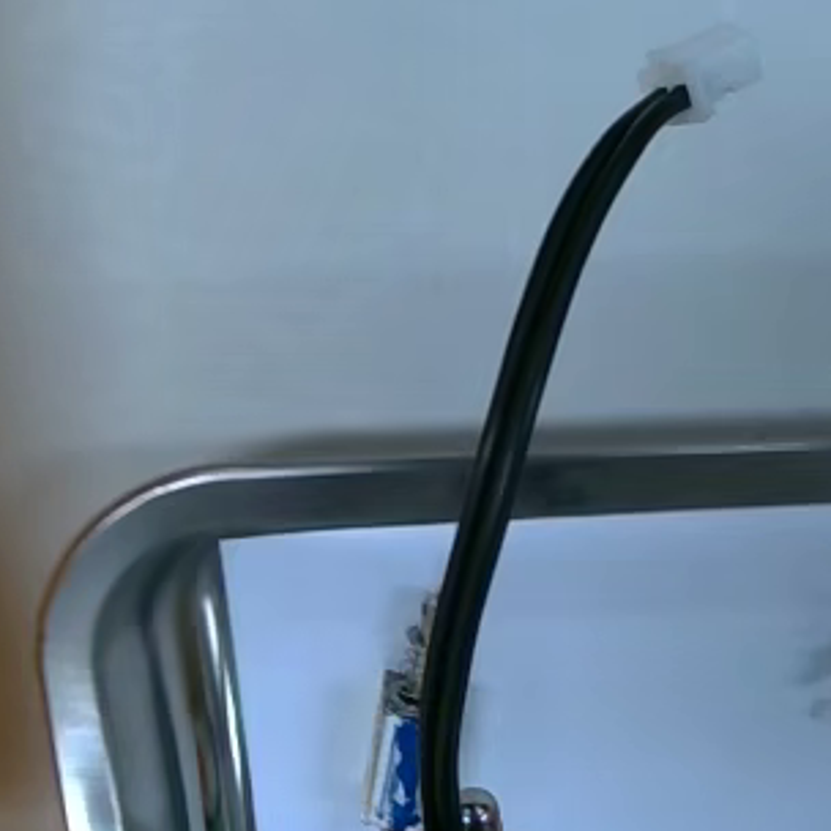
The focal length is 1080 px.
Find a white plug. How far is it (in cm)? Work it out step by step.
Position in the image: (709, 64)
Endpoints: (681, 41), (723, 95)
Size in the image = sqrt((723 - 681)^2 + (95 - 41)^2) = 68 px
Actual size ≈ 1.2 cm
Distance from the camera = focal length * actual size / size in the image = 1080 * 1.2 / 68 = 19.1 cm
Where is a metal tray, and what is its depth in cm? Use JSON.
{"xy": [135, 654], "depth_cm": 20.4}
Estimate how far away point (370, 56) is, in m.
0.191
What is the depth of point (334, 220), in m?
0.200
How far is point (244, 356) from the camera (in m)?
0.207
